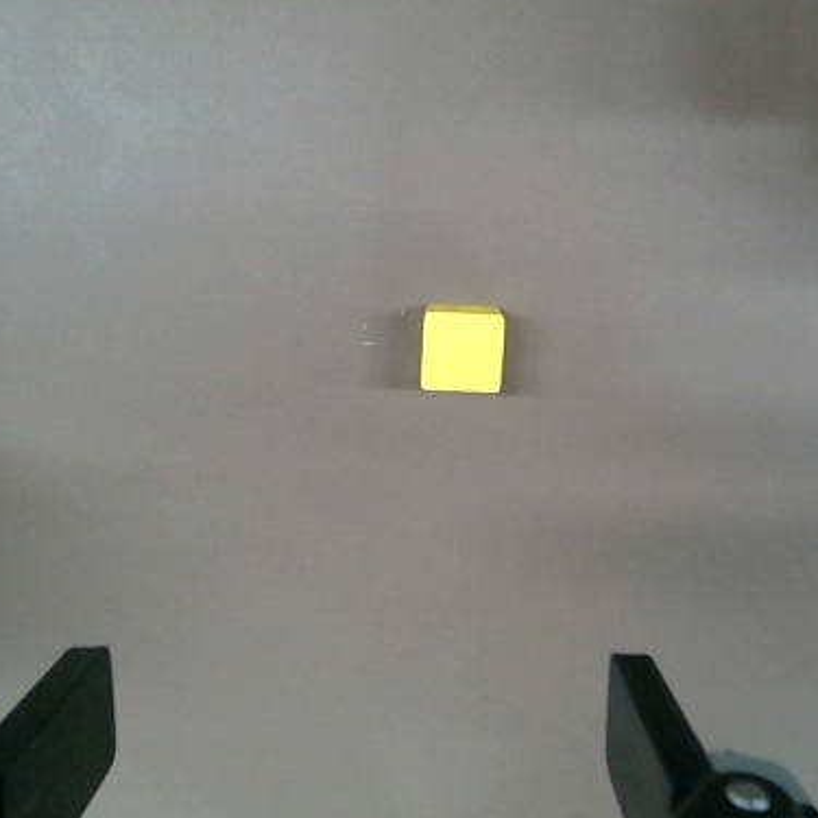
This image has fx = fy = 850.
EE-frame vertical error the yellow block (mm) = up by 37
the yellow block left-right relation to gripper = right
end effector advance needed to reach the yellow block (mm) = 362
